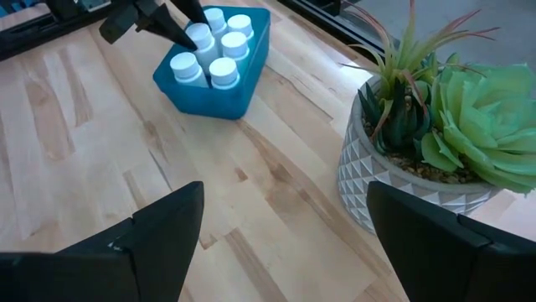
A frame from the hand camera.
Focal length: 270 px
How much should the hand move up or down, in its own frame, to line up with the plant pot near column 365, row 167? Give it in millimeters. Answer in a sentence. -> The up/down move of the end effector in its own frame that lines it up with the plant pot near column 365, row 167 is 34 mm down.
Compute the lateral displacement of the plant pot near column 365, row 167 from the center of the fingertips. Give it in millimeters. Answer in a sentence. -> With respect to the gripper tips, the lateral displacement of the plant pot near column 365, row 167 is 69 mm right.
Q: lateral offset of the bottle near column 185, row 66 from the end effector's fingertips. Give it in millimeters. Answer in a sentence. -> The left/right displacement of the bottle near column 185, row 66 relative to the tool tip is 119 mm left.
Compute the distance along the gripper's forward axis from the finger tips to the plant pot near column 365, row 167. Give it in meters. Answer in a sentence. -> Measured along the approach axis, the fingertips are short of the plant pot near column 365, row 167 by 0.104 m.
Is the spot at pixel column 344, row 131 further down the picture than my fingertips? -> No.
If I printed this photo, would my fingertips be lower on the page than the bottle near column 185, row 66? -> Yes.
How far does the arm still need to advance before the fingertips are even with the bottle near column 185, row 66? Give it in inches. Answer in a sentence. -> Measured along the approach axis, the fingertips are short of the bottle near column 185, row 66 by 11.1 in.
